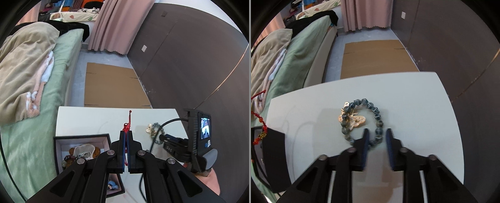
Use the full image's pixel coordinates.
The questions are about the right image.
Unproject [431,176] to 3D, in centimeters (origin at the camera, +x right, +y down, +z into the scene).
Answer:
(3.8, 4.8, 4.6)

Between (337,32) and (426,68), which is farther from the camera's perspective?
(337,32)

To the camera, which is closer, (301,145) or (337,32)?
(301,145)

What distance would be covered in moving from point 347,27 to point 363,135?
1.494 m

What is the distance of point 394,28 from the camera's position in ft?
3.365

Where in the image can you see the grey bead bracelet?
(375,110)

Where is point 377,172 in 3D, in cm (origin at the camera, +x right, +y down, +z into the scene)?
(0.1, 8.5, 10.6)

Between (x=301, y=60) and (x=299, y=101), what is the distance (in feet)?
1.202

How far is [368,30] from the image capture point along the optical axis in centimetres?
111.4

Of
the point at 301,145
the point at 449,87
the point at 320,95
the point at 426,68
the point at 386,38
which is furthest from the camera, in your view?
the point at 386,38

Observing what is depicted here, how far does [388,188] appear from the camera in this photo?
0.096 m

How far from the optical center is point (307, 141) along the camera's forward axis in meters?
0.117

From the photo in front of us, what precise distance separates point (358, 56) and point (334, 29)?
59.0cm

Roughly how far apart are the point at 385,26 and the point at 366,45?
0.576 meters

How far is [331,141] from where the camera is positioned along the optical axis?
121mm

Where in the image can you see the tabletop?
(414, 96)

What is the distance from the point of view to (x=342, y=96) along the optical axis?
148 millimetres

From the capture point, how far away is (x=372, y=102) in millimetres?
144

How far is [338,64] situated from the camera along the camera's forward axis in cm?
79.1
